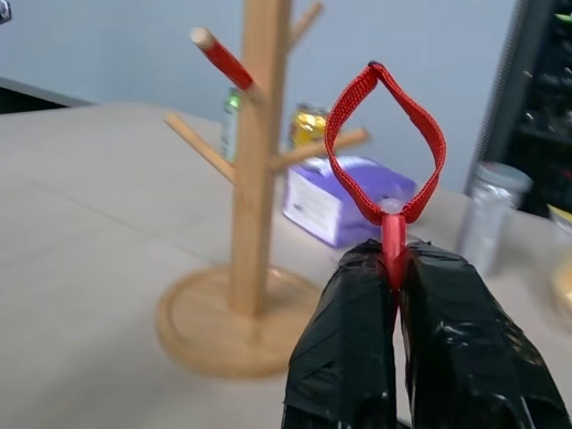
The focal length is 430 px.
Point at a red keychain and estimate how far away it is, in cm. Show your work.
Pixel: (391, 223)
Opposite edges: (349, 193), (445, 145)
Size in pixels = √((445 - 349)² + (193 - 145)²) = 107 px
Real size ≈ 2.5 cm
Depth = focal length · real size / size in pixels = 430 · 2.5 / 107 = 10.0 cm
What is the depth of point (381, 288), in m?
0.074
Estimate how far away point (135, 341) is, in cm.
28.8
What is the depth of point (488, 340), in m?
0.062
